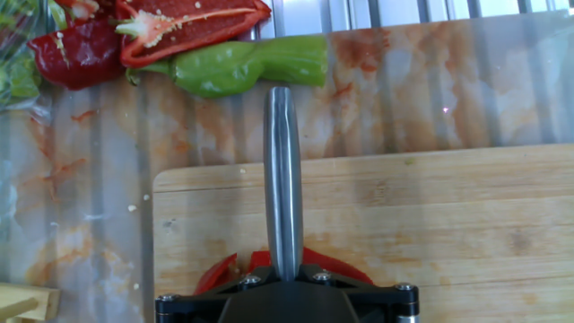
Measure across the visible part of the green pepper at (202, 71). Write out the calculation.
True size ≈ 15.2 cm
Edge pixels: (129, 80), (327, 58)
Apparent size = √((327 − 129)² + (80 − 58)²) = 199 px
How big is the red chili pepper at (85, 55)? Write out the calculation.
True size ≈ 6.1 cm
Edge pixels: (39, 69), (119, 45)
Apparent size = √((119 − 39)² + (69 − 45)²) = 84 px
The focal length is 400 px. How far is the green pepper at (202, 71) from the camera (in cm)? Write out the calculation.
Depth = focal length × true size ÷ apparent size = 400 × 15.2 ÷ 199 = 30.6 cm
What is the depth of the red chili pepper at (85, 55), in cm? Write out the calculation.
Depth = focal length × true size ÷ apparent size = 400 × 6.1 ÷ 84 = 29.0 cm
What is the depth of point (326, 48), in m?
0.337
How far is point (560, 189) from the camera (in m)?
0.294
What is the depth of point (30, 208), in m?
0.338
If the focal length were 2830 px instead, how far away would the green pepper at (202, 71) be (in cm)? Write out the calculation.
Depth = focal length × true size ÷ apparent size = 2830 × 15.2 ÷ 199 = 216.2 cm
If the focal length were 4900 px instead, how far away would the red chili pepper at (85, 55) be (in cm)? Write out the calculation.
Depth = focal length × true size ÷ apparent size = 4900 × 6.1 ÷ 84 = 355.8 cm
